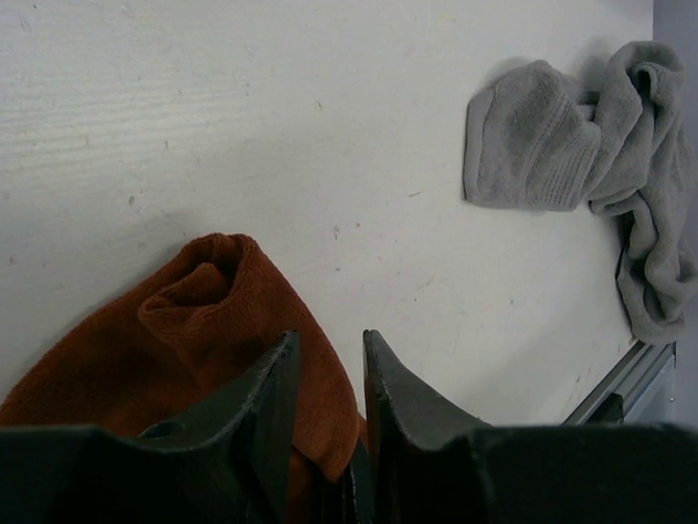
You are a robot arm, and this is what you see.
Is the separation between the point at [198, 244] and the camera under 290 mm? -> Yes.
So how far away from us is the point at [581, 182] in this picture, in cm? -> Its depth is about 32.4 cm.
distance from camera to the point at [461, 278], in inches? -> Its depth is about 12.0 in.
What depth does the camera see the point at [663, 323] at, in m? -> It's roughly 0.506 m from the lens.
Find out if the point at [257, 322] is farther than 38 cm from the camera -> No.
